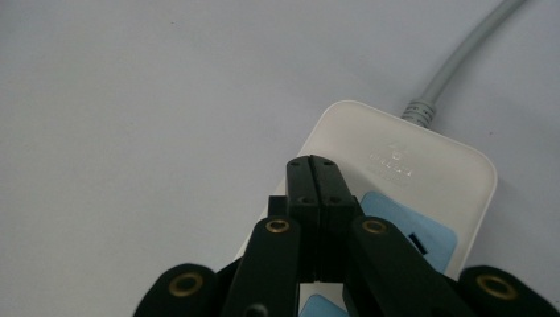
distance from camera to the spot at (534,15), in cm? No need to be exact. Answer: approx. 15 cm
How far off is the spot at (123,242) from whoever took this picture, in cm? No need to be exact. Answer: approx. 15 cm
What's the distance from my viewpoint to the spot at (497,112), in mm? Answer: approx. 137 mm
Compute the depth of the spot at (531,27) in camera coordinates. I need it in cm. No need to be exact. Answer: approx. 15 cm
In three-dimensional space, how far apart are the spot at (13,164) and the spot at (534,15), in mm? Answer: approx. 318 mm
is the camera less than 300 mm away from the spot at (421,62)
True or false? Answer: true
